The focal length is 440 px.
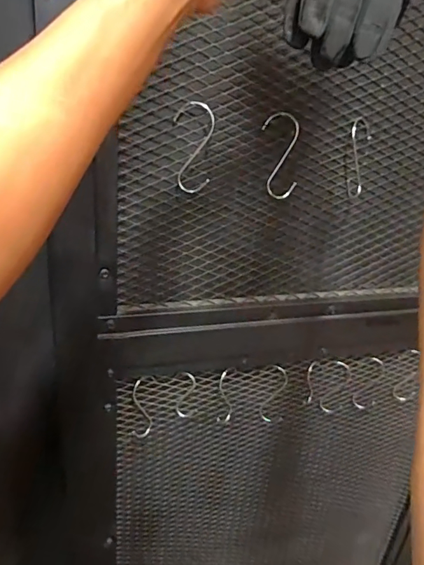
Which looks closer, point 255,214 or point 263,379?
point 255,214

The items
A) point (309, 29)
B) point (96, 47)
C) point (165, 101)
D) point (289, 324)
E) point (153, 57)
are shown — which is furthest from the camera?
point (289, 324)

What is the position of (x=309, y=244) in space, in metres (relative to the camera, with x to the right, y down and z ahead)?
(0.159, -0.062, 0.709)

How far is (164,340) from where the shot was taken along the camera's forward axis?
699 millimetres

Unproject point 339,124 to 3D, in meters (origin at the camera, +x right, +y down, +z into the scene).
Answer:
(0.186, -0.232, 0.629)

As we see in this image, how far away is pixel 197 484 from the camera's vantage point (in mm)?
921

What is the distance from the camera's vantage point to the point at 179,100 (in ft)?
1.788

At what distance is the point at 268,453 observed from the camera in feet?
3.036

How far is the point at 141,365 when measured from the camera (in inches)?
27.89

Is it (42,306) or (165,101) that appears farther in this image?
(42,306)

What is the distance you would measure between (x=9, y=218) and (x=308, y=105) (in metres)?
0.496

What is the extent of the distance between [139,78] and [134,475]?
77.1 centimetres

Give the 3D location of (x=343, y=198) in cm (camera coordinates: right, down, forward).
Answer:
(20.9, -13.4, 69.1)

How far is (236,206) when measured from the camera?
2.113ft

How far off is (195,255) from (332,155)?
255 millimetres

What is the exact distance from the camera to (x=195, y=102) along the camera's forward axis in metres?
0.556

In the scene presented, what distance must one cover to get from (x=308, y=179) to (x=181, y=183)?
0.668 ft

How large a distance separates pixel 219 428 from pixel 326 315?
0.303 metres

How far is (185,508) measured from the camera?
942 millimetres

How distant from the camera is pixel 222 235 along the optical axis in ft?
2.156

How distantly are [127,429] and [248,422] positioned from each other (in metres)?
0.243

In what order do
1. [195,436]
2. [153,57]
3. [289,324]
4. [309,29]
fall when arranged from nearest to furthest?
[153,57] < [309,29] < [289,324] < [195,436]

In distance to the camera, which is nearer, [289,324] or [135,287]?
[135,287]
